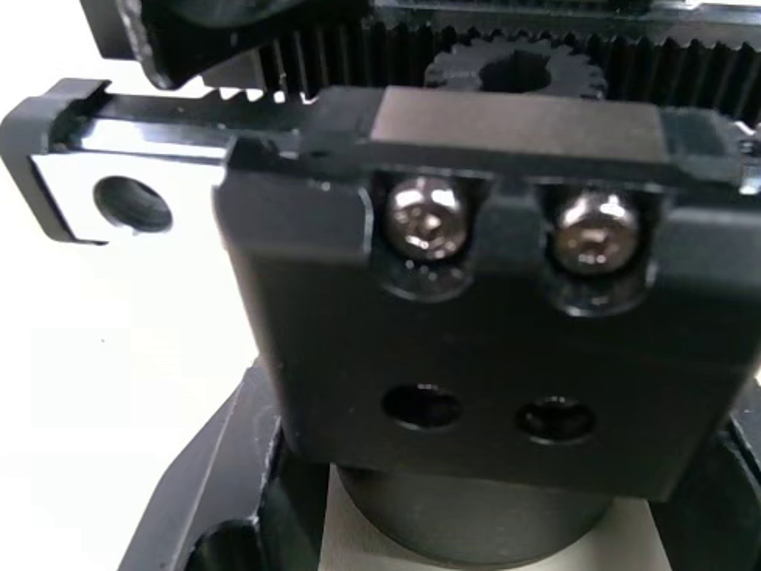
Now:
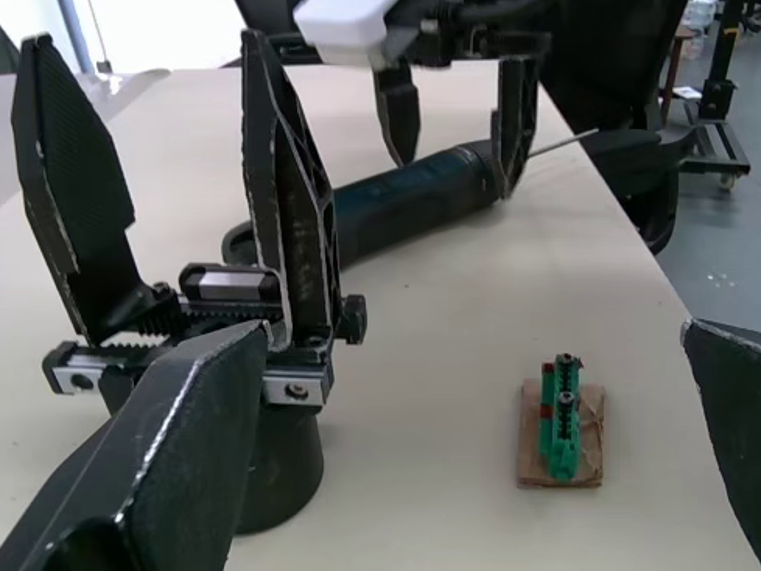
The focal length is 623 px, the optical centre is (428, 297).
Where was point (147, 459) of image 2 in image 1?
on the gripper
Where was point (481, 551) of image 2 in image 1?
out of view
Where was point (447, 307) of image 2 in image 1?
hidden
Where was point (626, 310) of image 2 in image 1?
out of view
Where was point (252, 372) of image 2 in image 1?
on the gripper
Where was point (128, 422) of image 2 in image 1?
on the gripper
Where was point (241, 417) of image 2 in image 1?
on the gripper
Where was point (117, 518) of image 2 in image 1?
on the gripper
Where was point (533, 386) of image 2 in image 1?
out of view
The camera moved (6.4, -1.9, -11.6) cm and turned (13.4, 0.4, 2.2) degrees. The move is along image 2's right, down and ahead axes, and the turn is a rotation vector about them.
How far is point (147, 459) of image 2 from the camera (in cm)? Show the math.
Match in image 1: it moves with the camera, so can't triangulate
Depth by eye ≈ 6.2 cm
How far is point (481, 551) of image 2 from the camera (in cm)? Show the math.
Match in image 1: out of view, so can't triangulate
Depth by eye ≈ 18.0 cm
